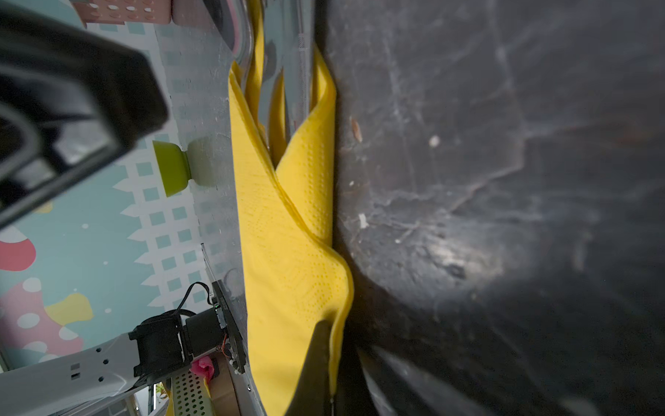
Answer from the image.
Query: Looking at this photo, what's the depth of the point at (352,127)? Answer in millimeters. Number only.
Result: 69
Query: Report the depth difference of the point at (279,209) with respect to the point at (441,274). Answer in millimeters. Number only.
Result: 35
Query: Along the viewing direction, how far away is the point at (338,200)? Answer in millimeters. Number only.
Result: 84
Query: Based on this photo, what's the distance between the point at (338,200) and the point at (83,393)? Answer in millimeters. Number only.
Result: 429
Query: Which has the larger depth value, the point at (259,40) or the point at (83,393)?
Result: point at (83,393)
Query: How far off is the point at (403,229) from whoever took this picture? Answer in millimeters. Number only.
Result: 62
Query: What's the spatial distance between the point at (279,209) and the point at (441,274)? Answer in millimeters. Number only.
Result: 57
